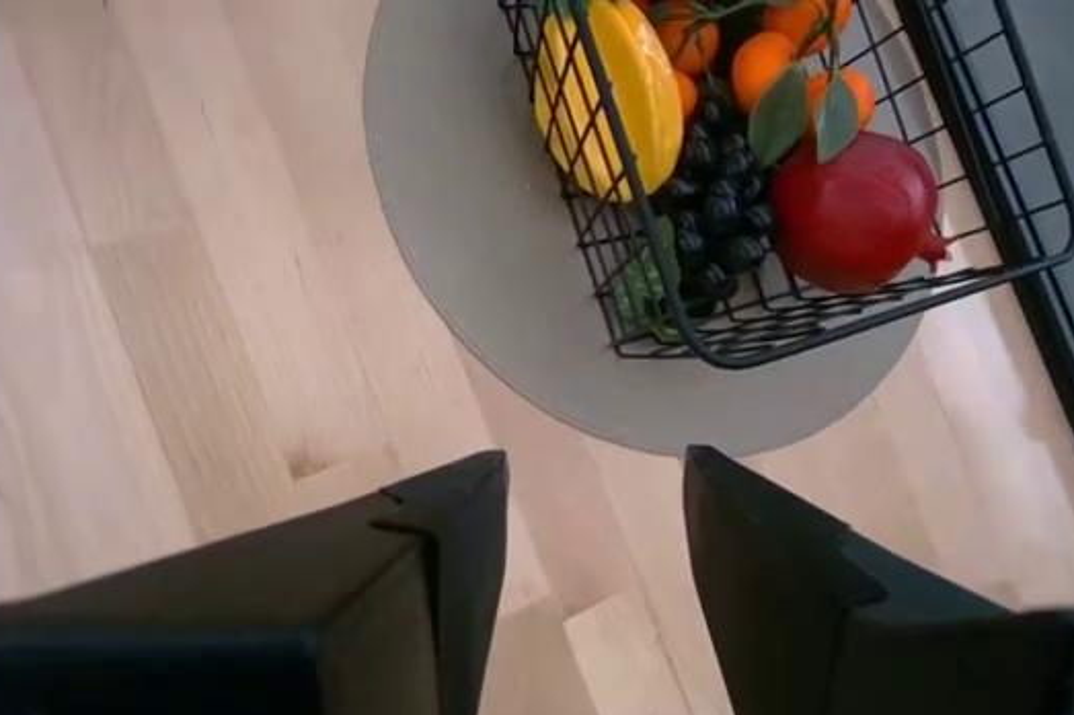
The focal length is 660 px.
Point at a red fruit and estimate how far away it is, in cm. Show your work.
Position in the image: (855, 202)
Endpoints: (841, 154), (873, 288)
Size in the image = sqrt((873 - 841)**2 + (288 - 154)**2) = 138 px
Real size ~ 7.0 cm
Depth = focal length * real size / size in the image = 660 * 7.0 / 138 = 33.5 cm
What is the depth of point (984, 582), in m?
0.416
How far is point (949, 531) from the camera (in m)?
0.413
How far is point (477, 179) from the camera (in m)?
0.347
